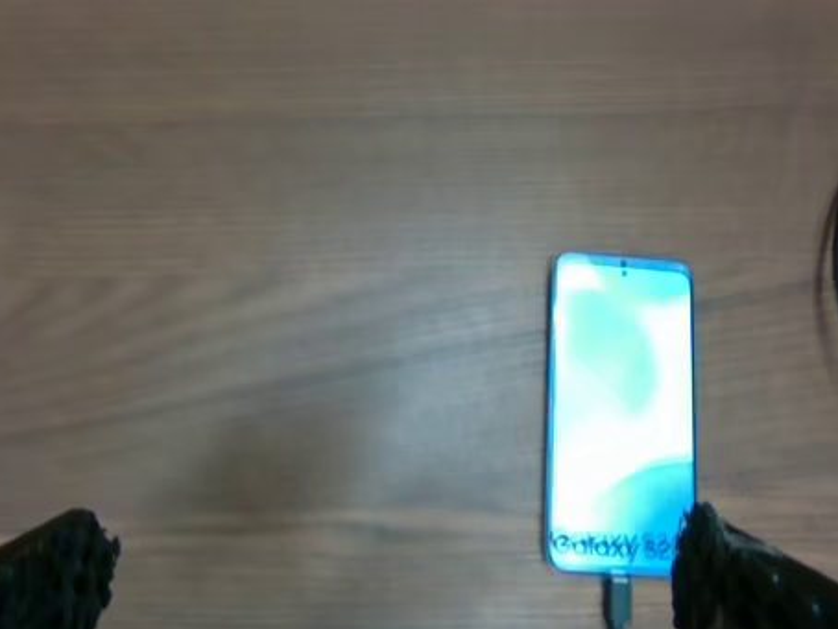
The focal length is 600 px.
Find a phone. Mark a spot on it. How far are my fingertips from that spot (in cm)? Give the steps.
Where the fingertips would meet: pixel (394, 545), depth ≈ 9.5 cm
Phone: pixel (622, 443), depth ≈ 29.9 cm
Forward = object depth - fingertip depth = 29.9 - 9.5 = 20.4 cm
Right of the fingertips ≈ 11.2 cm
Down from the fingertips ≈ 2.2 cm
Distance = sqrt(forward^2 + right^2 + down^2) = sqrt(20.4^2 + 11.2^2 + 2.2^2) = 23.4 cm
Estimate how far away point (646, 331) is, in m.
0.310
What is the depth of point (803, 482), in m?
0.309
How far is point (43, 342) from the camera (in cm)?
29.9
